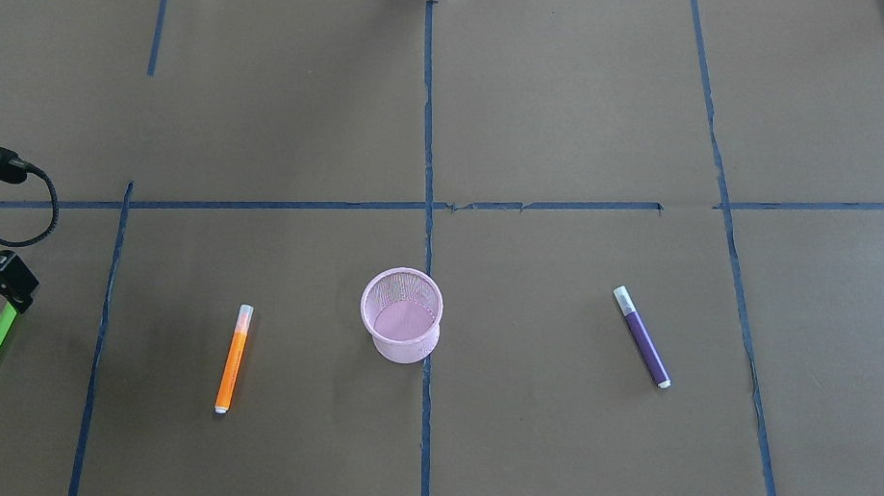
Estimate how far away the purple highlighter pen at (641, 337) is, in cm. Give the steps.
Edges: (617, 287), (665, 387)
Real size ≈ 13.6 cm
Size in the image = sqrt((665 - 617)^2 + (387 - 287)^2) = 111 px
Focal length ≈ 670 px
Depth = focal length * real size / size in the image = 670 * 13.6 / 111 = 82.1 cm
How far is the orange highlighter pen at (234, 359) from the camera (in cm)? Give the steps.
Edges: (219, 413), (248, 305)
Real size ≈ 13.6 cm
Size in the image = sqrt((248 - 219)^2 + (413 - 305)^2) = 112 px
Depth = focal length * real size / size in the image = 670 * 13.6 / 112 = 81.4 cm
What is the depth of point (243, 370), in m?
0.81
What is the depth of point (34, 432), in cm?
78.8
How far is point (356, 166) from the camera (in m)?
0.92
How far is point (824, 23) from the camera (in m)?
1.02
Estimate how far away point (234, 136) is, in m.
0.93
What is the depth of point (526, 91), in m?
0.97
